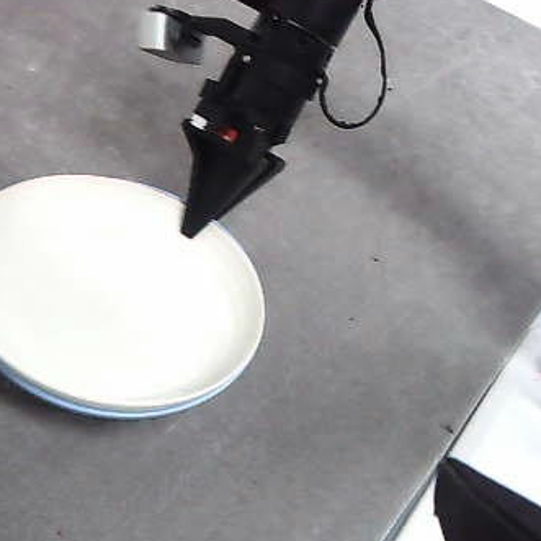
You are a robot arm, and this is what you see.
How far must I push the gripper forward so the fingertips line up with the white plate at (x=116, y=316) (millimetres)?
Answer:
Projected onto the approach axis, the distance from the fingertips to the white plate at (x=116, y=316) comes to 377 mm.
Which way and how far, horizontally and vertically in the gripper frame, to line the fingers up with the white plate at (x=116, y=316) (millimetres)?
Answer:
Aligning the claw with the white plate at (x=116, y=316) in the gripper's frame takes 34 mm left and 118 mm down.
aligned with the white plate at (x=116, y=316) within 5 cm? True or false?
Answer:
false
